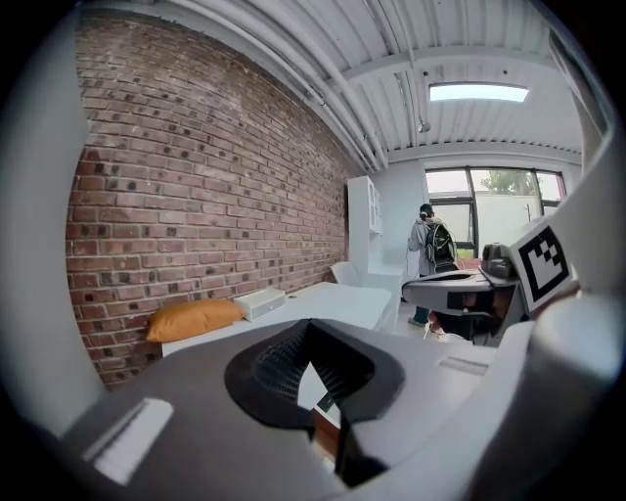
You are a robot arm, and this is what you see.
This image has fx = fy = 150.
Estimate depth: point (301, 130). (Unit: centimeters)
111.3 cm.
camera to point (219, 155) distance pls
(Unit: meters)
0.602 m.
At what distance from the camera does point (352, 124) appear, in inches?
56.0 in.
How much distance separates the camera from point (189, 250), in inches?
20.8 in.
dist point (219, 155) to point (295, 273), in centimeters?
89.1 cm.
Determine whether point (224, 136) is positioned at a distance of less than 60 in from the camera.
Yes.
